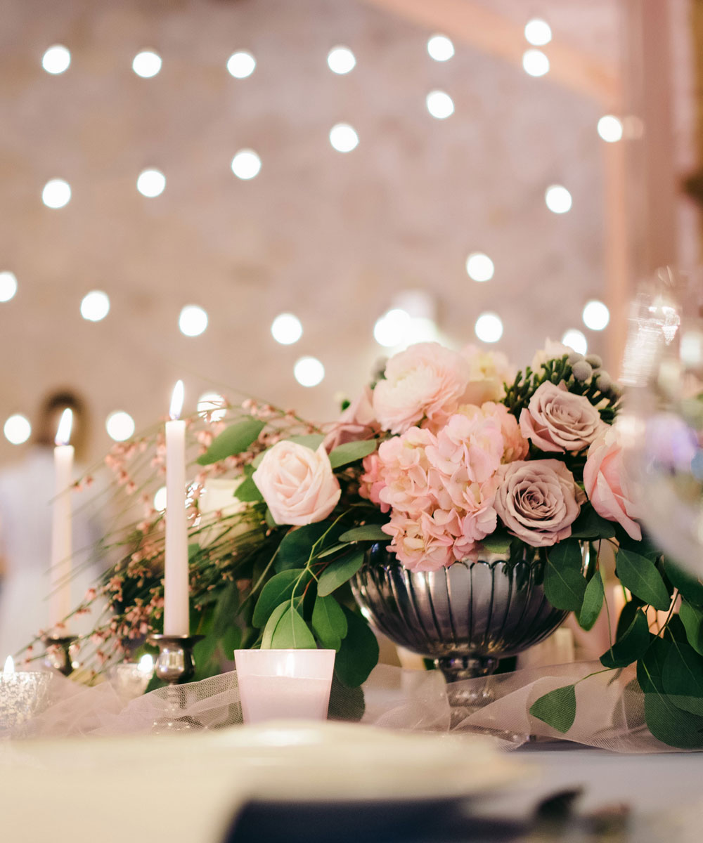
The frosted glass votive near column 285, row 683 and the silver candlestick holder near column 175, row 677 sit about 15 centimeters from each other.
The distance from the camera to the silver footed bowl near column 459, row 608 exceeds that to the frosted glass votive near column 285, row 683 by 13 centimeters.
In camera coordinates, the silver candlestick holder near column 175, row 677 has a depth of 99 centimeters.
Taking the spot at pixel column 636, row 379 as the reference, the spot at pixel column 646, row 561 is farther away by 14 centimeters.
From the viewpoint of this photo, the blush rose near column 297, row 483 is 99 centimeters away.
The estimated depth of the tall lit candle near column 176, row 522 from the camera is 102 centimeters.
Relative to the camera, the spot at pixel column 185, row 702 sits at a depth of 93 centimeters.
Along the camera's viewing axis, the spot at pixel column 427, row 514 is 97 centimeters out.
